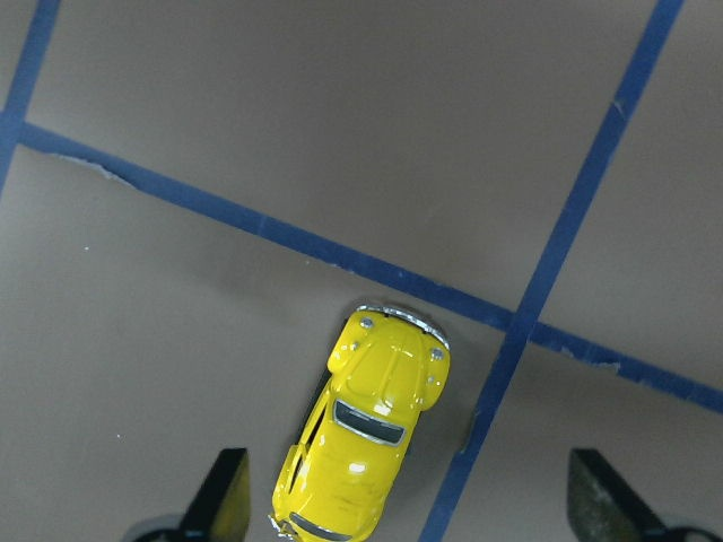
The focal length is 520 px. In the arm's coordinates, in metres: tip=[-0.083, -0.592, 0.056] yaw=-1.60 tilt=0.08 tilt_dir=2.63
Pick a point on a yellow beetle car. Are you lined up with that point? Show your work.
Yellow beetle car: pixel (388, 364)
Where the gripper would land: (401, 411)
Offset right in the picture ≈ -0.005 m
Offset up in the picture ≈ 0.018 m
Picture right, in the arm's axes = (cos(yaw), sin(yaw)) = (cos(-1.60), sin(-1.60)) = (-0.029, -1.000)
Picture up, in the arm's axes = (-sin(yaw), cos(yaw)) = (1.000, -0.029)
Move = offset right × picture right + offset up × picture up = -0.005 × (-0.029, -1.000) + 0.018 × (1.000, -0.029) = (0.018, 0.004) m
Goal = tip + move = (-0.083, -0.592) + (0.018, 0.004) = (-0.065, -0.588) m
Length of the move = √(0.018² + 0.004²) = 0.018 m
Lined up (within 0.02 m)? 0.018 < 0.02, so yes
